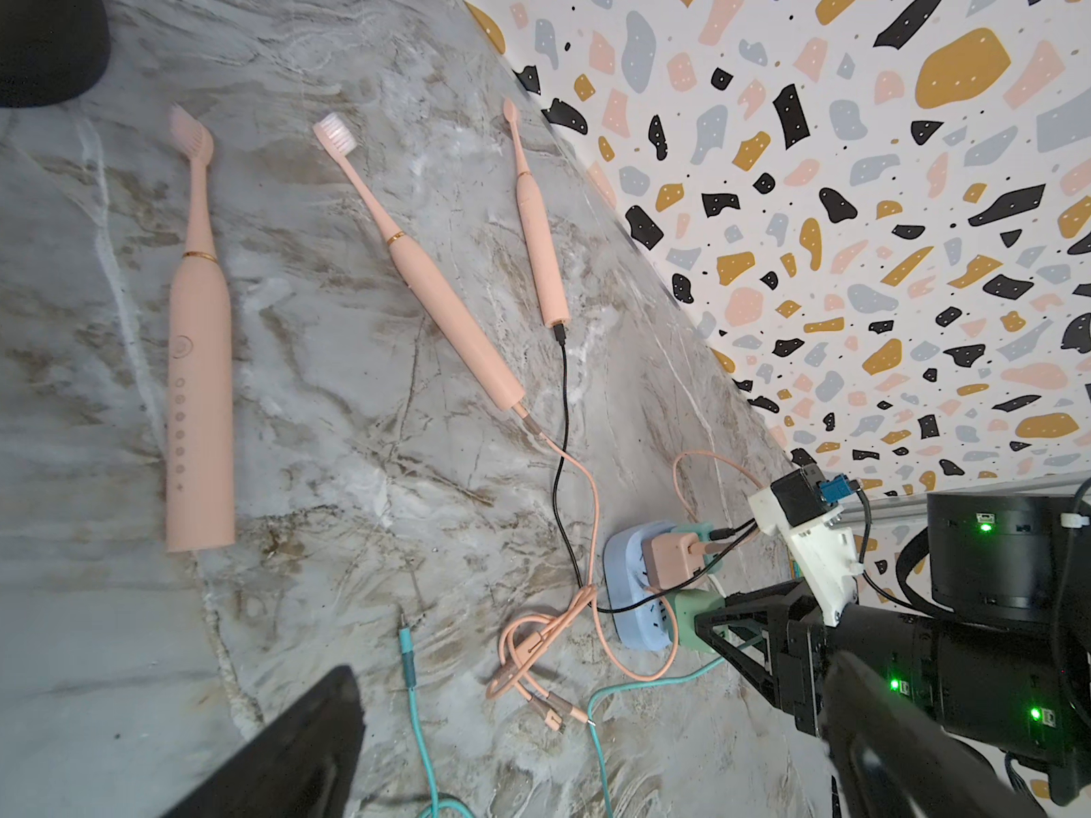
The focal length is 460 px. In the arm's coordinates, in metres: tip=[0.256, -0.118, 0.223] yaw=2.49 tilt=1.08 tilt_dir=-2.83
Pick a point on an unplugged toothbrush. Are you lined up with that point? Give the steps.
Unplugged toothbrush: at (200, 404)
Spot straight below the gripper: (278, 638)
Gap right in the picture ≈ -0.056 m
Gap up in the picture ≈ 0.097 m
Picture right, in the arm's axes = (cos(yaw), sin(yaw)) = (cos(2.49), sin(2.49)) = (-0.795, 0.606)
Picture up, in the arm's axes = (-sin(yaw), cos(yaw)) = (-0.606, -0.795)
Move = gap right * picture right + gap up * picture up = -0.056 * (-0.795, 0.606) + 0.097 * (-0.606, -0.795) = (-0.014, -0.111) m
Target = tip + move = (0.256, -0.118) + (-0.014, -0.111) = (0.242, -0.229) m
Length of the move = sqrt((-0.014)^2 + (-0.111)^2) = 0.112 m
Lined up (within 0.02 m)? 0.112 >= 0.02, so no
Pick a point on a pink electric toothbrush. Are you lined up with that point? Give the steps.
Pink electric toothbrush: at (419, 270)
Spot straight below the gripper: (278, 638)
Gap right in the picture ≈ 0.037 m
Gap up in the picture ≈ 0.218 m
Picture right, in the arm's axes = (cos(yaw), sin(yaw)) = (cos(2.49), sin(2.49)) = (-0.795, 0.606)
Picture up, in the arm's axes = (-sin(yaw), cos(yaw)) = (-0.606, -0.795)
Move = gap right * picture right + gap up * picture up = 0.037 * (-0.795, 0.606) + 0.218 * (-0.606, -0.795) = (-0.162, -0.151) m
Target = tip + move = (0.256, -0.118) + (-0.162, -0.151) = (0.094, -0.269) m
Length of the move = sqrt((-0.162)^2 + (-0.151)^2) = 0.221 m
Lined up (within 0.02 m)? 0.221 >= 0.02, so no
